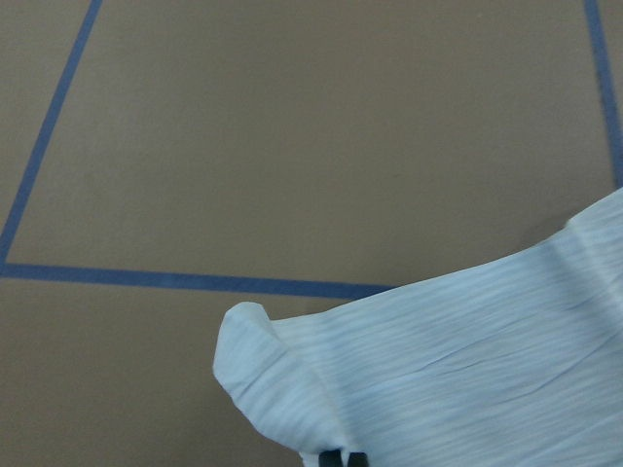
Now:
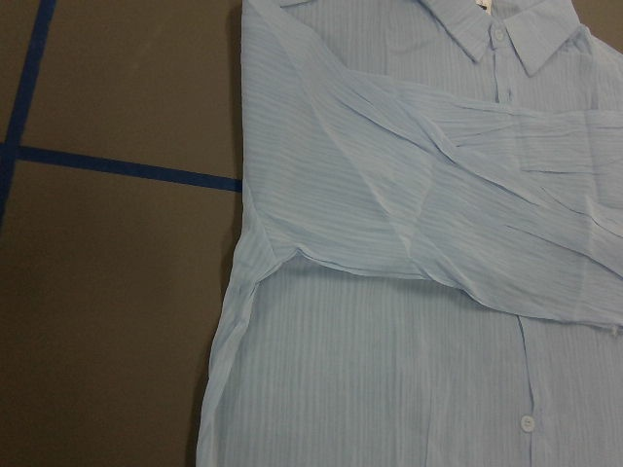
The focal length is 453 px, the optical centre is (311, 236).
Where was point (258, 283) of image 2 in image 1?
out of view
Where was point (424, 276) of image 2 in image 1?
out of view
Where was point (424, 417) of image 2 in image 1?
out of view
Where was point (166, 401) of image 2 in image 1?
out of view
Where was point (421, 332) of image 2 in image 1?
out of view
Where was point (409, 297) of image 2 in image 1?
out of view
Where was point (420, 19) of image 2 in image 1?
out of view
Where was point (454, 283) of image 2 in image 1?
out of view
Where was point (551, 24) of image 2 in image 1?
out of view
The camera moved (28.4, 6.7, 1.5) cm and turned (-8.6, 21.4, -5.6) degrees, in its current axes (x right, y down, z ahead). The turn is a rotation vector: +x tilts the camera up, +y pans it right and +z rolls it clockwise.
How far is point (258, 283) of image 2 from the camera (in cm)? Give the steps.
Match in image 1: out of view, so can't triangulate
Estimated depth ~ 32.2 cm
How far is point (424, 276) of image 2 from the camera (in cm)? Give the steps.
Match in image 1: out of view, so can't triangulate
Estimated depth ~ 35.6 cm
